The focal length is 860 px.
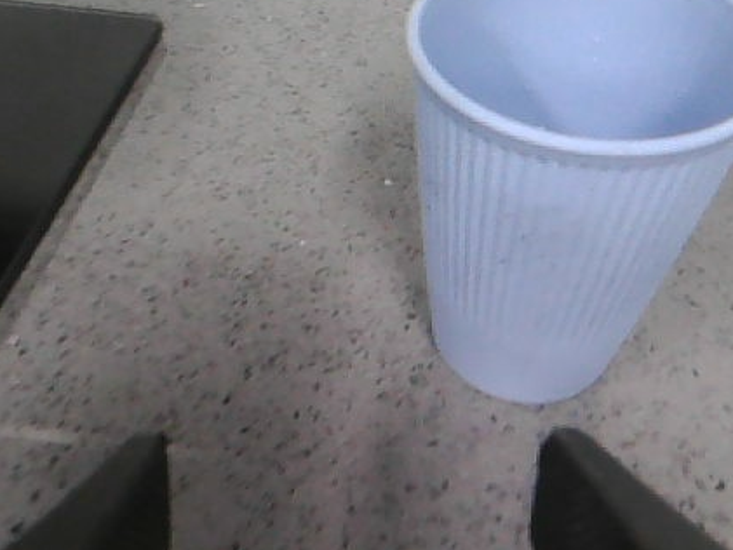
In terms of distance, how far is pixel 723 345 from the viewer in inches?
10.67

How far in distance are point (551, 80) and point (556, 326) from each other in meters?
0.07

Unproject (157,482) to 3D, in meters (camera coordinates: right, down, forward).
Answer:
(-0.024, 0.024, 0.100)

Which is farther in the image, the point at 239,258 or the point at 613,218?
the point at 239,258

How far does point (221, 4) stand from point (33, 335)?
0.20m

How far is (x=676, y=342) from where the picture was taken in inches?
10.65

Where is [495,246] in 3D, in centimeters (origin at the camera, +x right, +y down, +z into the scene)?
(3.0, -0.7, 19.9)

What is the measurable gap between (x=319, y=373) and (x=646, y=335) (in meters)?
0.10

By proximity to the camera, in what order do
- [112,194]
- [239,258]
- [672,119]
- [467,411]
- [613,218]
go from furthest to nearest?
[112,194] → [239,258] → [467,411] → [672,119] → [613,218]

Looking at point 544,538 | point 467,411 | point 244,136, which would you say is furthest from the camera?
point 244,136

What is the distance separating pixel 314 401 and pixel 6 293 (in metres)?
0.11

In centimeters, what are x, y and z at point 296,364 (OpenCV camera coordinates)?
(-2.1, 2.7, 26.2)

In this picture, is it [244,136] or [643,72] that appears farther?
[244,136]

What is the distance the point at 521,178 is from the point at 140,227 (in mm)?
166

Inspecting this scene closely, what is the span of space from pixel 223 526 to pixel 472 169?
11.4 centimetres

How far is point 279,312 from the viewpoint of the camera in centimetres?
27.6

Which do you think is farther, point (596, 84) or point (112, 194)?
point (112, 194)

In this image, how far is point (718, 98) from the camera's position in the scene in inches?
7.97

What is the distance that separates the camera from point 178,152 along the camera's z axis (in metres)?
0.33

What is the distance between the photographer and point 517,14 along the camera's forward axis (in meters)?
0.23

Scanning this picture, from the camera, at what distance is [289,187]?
0.32 meters

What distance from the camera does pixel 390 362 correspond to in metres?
0.26

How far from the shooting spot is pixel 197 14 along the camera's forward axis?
0.40 meters
